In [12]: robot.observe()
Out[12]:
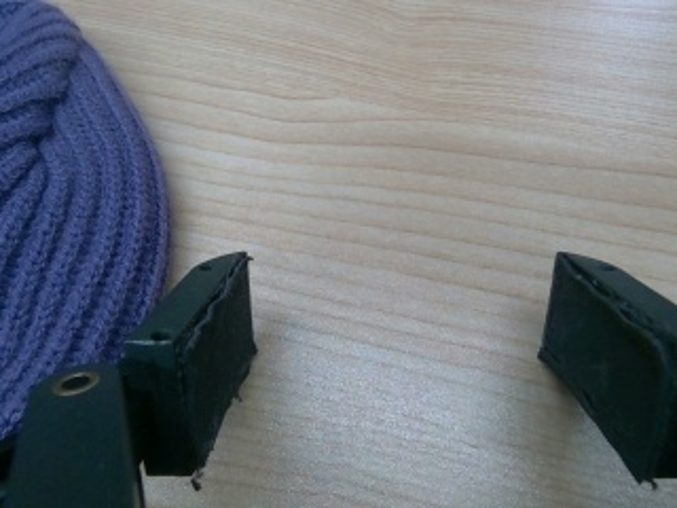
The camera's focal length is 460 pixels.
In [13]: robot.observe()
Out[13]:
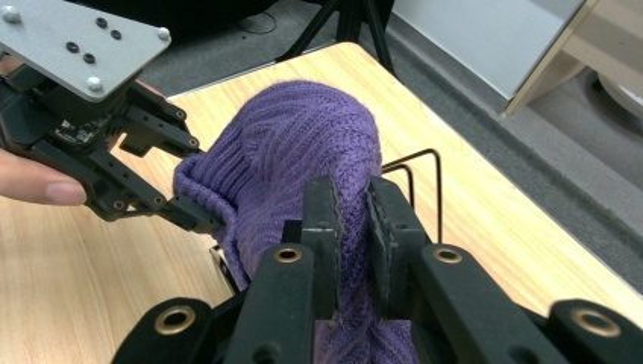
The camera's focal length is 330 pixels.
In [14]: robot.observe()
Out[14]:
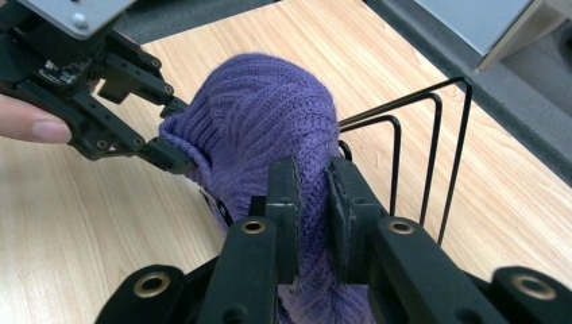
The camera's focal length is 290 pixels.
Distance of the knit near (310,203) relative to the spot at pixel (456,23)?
roughly 151.1cm
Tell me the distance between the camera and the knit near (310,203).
Roughly 9.3cm from the viewpoint.
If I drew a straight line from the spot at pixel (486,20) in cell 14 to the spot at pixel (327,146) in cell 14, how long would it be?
Around 142.9cm.
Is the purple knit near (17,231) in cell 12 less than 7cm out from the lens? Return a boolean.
false
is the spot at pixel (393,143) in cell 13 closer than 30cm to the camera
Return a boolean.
false
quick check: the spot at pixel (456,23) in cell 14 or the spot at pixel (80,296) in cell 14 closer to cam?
Closer: the spot at pixel (80,296) in cell 14
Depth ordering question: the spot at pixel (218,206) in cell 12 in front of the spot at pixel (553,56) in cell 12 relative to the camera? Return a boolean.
true
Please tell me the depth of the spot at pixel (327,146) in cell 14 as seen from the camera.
Close to 10.9cm.
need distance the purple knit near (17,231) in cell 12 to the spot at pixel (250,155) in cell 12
~6.1cm
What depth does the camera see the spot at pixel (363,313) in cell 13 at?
9.2cm, roughly.
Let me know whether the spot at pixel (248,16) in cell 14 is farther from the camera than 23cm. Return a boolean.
true
